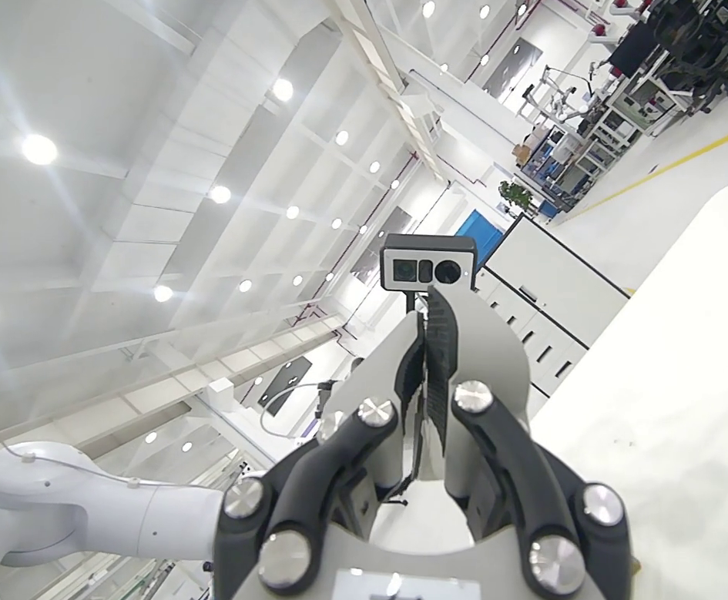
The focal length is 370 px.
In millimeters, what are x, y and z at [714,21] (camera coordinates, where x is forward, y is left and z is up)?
(2939, -3341, 2715)

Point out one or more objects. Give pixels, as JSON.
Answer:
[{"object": "key", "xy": [414, 386]}]

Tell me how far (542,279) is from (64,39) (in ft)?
10.496

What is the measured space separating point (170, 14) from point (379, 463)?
11.082 ft

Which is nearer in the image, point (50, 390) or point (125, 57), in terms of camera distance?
point (125, 57)

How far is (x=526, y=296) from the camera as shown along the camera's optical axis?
2156 mm

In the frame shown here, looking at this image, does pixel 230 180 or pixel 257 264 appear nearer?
pixel 230 180

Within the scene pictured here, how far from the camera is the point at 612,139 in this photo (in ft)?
16.316

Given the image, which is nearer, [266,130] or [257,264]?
[266,130]

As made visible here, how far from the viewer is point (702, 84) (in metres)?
3.223

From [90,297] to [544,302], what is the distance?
3885 mm

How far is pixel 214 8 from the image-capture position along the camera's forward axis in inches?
105.67

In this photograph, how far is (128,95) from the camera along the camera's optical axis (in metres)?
2.690

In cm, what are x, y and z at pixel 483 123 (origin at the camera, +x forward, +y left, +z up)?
(452.9, -153.4, 224.7)

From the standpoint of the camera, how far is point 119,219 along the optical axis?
3202mm

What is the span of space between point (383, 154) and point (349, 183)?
2.491 ft

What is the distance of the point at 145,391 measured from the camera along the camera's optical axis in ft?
15.520

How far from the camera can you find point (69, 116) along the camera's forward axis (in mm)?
2505
